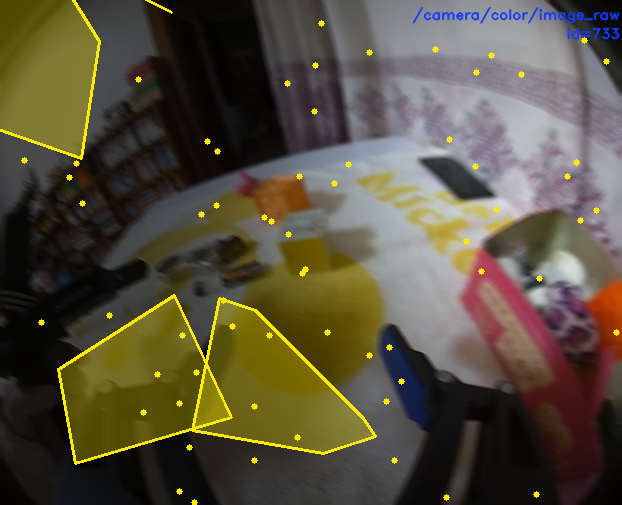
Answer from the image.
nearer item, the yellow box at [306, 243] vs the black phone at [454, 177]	yellow box
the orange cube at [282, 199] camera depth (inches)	12
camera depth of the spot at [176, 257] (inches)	12
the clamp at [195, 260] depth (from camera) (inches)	11
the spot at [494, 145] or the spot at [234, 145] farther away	spot at [234, 145]
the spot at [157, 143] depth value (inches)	49
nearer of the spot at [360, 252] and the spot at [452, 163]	spot at [360, 252]
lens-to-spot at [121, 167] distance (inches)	51
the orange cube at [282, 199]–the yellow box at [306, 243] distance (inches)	4
